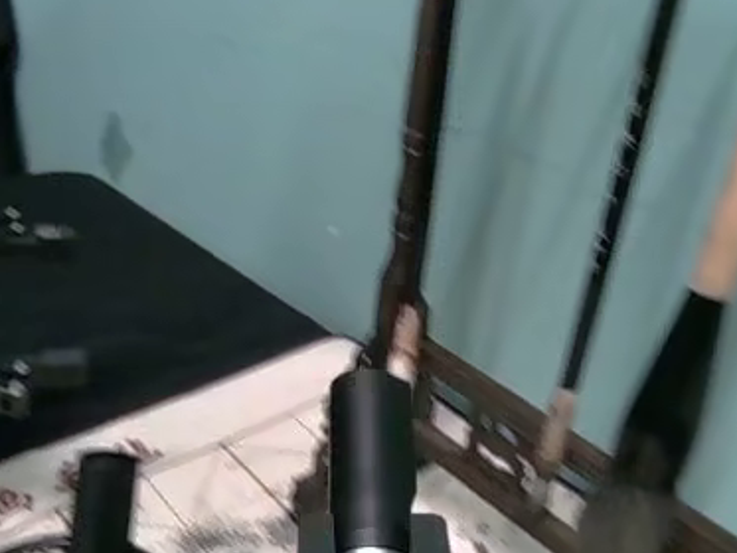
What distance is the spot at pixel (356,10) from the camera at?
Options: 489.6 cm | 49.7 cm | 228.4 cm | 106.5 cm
49.7 cm
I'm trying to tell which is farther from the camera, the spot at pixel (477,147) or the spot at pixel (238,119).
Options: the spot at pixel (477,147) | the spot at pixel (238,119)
the spot at pixel (238,119)
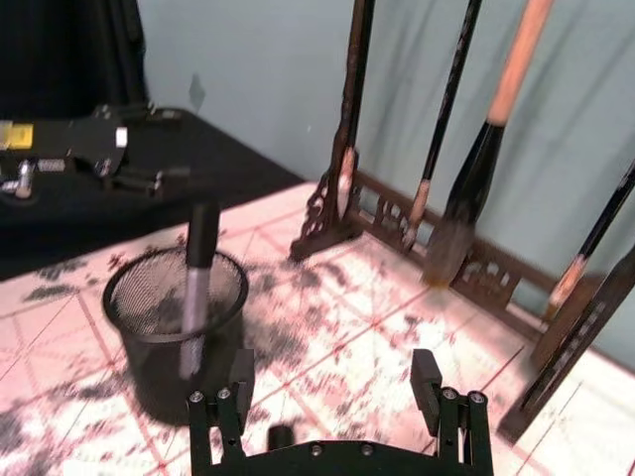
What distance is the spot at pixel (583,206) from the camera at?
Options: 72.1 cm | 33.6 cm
33.6 cm
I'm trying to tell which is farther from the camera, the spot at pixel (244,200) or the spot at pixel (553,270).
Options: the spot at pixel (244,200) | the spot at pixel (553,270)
the spot at pixel (244,200)
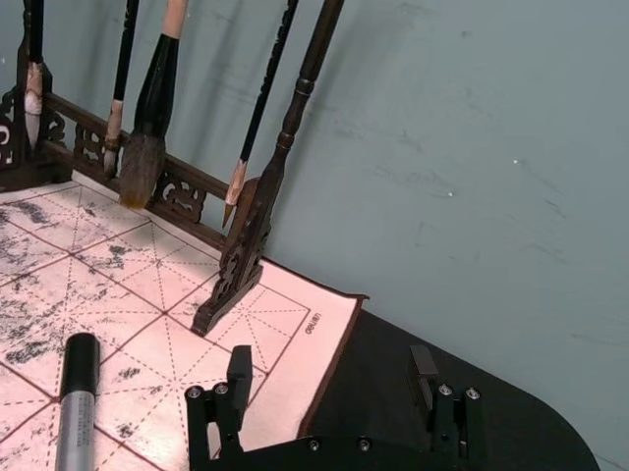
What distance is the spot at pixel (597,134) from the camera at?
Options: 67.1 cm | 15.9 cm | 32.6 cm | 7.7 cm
32.6 cm
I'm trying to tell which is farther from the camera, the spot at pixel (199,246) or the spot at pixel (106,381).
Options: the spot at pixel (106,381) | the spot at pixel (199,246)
the spot at pixel (199,246)
